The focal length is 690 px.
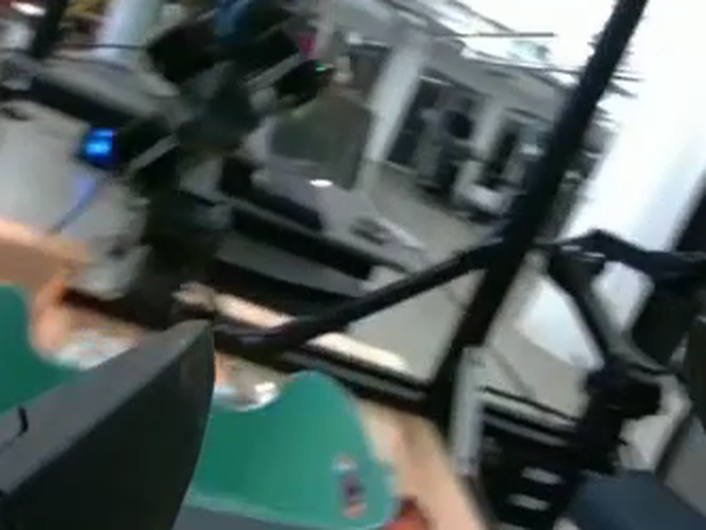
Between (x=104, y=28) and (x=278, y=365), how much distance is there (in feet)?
3.156

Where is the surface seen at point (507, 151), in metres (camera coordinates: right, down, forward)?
(1.164, -0.852, 5.068)

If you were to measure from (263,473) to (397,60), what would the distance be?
4760mm

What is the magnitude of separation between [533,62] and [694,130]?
1309 millimetres

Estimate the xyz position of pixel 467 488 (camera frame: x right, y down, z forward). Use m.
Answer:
(0.121, 0.234, 0.729)

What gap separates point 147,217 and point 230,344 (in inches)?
6.64

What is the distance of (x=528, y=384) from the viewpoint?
12.631 ft

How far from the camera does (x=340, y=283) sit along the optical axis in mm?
1307

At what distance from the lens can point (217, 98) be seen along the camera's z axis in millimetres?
539

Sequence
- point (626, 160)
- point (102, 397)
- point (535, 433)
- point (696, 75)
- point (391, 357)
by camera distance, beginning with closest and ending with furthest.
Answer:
point (102, 397) → point (535, 433) → point (391, 357) → point (696, 75) → point (626, 160)

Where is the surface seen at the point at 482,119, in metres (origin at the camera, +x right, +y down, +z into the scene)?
(0.968, -1.085, 5.040)

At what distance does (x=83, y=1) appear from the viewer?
1.215m

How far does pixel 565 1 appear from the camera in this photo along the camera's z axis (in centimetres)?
483.7

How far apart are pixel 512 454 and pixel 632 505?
3.363ft

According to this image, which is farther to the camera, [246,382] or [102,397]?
[246,382]

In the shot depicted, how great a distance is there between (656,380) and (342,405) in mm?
544

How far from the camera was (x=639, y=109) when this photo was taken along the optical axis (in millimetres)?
4382

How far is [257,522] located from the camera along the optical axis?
355mm

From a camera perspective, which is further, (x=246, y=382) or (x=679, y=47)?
(x=679, y=47)

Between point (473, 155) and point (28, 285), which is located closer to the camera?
point (28, 285)

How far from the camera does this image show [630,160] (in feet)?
14.426

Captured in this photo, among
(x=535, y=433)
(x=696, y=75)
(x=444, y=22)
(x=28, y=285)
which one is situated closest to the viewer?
(x=28, y=285)

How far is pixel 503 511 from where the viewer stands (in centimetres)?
90.6
